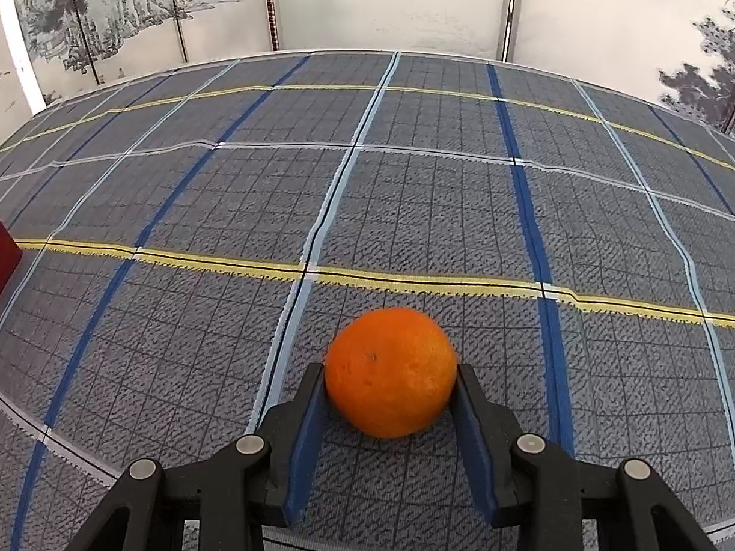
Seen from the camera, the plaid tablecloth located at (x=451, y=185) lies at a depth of 20.2 centimetres.
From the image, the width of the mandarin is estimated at 3.9 centimetres.
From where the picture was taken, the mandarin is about 9.8 centimetres away.
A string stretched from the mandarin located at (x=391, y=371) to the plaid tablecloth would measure 13.4 centimetres.
